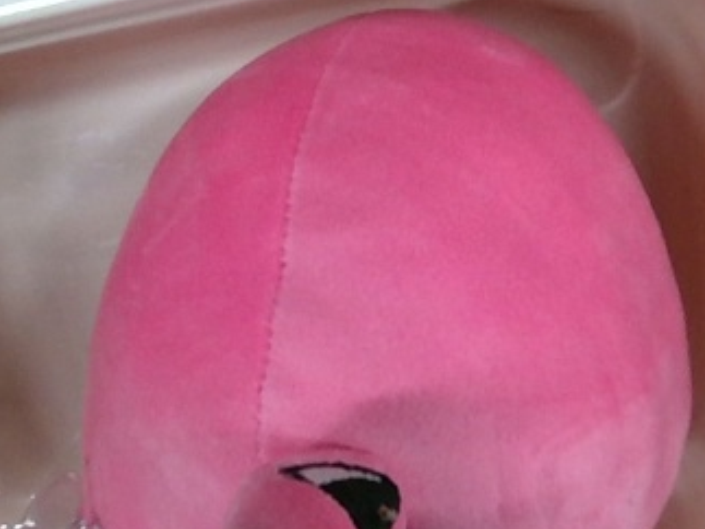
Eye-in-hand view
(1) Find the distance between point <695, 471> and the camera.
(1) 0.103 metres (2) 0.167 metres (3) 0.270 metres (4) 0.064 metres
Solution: 3
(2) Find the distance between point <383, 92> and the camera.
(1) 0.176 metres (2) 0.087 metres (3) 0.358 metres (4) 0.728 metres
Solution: 1
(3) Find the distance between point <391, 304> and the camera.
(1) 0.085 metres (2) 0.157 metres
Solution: 2
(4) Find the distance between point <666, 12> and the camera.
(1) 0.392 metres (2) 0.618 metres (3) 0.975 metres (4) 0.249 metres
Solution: 4
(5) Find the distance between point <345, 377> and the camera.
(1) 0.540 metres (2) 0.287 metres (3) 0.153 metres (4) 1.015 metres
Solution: 3
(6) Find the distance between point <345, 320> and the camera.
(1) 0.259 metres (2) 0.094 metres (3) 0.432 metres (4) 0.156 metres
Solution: 4
